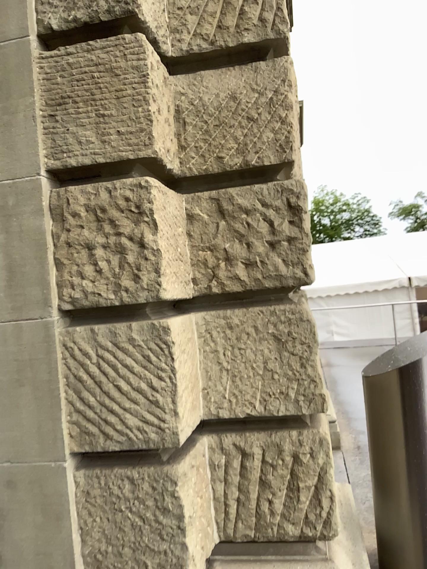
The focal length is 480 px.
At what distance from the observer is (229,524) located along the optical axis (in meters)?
1.96

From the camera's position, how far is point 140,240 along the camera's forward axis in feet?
5.47

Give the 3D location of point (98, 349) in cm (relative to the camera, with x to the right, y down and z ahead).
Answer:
(-41, 23, 169)

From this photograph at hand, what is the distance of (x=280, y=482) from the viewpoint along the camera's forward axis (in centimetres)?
191

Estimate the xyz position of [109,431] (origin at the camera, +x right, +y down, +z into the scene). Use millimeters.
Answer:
(-372, 524, 1679)

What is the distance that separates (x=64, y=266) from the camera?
5.62 ft

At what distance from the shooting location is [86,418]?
169 cm

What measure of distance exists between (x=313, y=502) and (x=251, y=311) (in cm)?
79

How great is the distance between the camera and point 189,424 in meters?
1.82

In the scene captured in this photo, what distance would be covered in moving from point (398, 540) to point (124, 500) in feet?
4.11

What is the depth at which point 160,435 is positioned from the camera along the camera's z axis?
164 centimetres

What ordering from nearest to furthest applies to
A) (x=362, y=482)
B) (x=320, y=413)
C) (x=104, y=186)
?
(x=104, y=186)
(x=320, y=413)
(x=362, y=482)

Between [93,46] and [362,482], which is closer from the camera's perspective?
[93,46]

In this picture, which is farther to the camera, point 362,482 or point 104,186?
point 362,482

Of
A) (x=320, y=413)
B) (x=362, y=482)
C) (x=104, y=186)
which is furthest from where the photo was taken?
(x=362, y=482)

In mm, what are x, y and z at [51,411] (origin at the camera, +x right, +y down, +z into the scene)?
(-579, 455, 1688)

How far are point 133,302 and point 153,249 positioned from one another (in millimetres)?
202

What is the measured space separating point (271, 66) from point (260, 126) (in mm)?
262

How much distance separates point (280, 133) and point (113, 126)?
0.67m

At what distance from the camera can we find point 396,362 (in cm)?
213

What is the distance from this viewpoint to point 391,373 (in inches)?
82.8

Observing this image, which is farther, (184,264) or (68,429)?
(184,264)

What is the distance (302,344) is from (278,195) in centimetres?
61
